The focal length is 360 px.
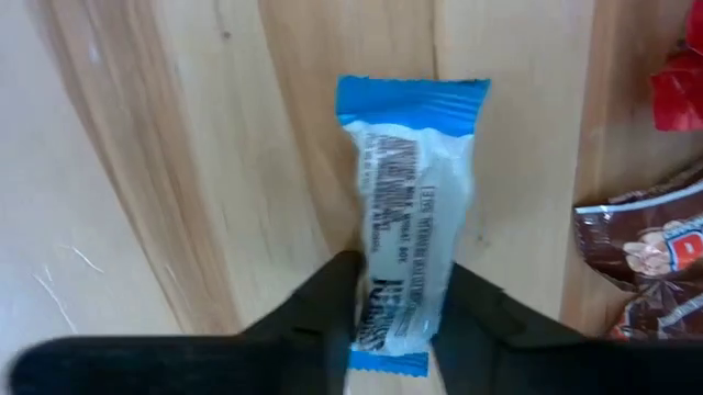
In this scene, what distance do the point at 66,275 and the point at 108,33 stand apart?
0.196 ft

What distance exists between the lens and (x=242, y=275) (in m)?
0.100

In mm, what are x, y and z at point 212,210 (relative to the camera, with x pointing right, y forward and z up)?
(-36, 91, -2)

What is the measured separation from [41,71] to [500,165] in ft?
0.373

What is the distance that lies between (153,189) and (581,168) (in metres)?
0.126

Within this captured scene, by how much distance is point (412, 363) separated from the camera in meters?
0.099

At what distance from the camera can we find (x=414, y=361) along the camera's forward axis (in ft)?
0.322

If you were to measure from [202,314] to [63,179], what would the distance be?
0.049m

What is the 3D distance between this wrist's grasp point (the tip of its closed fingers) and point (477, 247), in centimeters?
3.1

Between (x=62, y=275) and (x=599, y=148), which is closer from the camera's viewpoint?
(x=62, y=275)

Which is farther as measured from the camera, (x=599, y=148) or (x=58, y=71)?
(x=599, y=148)

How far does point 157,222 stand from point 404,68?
0.073m

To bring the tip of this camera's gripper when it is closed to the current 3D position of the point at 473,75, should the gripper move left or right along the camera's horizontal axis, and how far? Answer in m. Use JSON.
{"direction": "right", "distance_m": 0.021}

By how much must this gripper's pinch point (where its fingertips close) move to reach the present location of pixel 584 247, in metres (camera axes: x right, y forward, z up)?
(0.070, 0.013, 0.003)

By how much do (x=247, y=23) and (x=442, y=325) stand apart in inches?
3.19

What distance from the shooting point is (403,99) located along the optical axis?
0.251 ft

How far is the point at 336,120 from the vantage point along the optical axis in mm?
90

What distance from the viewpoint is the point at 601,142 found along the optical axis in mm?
112

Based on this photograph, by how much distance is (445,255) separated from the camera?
82 millimetres

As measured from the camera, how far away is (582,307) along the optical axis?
0.141 meters

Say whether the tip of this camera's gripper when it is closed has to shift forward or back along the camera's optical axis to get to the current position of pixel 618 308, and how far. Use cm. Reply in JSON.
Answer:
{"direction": "forward", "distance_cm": 3.2}

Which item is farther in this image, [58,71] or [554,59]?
[554,59]

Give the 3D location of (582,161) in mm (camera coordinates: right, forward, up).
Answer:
(73, 113, 13)

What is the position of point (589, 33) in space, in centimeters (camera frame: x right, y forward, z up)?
(6.4, 9.7, 4.6)

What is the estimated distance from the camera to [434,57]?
89 millimetres
